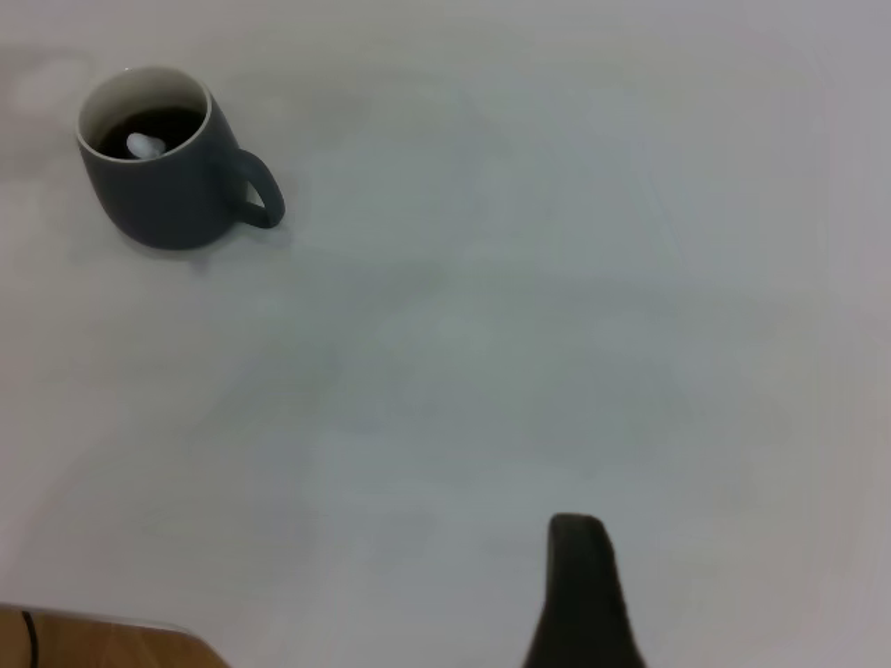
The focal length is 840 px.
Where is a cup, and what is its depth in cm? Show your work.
Position in the image: (160, 188)
Opposite edges: (109, 215), (229, 124)
Size in pixels = sqrt((229 - 109)**2 + (215 - 124)**2) = 151 px
Physical size ~ 9.6 cm
Distance from the camera = focal length * physical size / size in pixels = 840 * 9.6 / 151 = 53.4 cm
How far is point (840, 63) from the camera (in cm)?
65.5
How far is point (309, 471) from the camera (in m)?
0.489
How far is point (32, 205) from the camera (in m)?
0.584
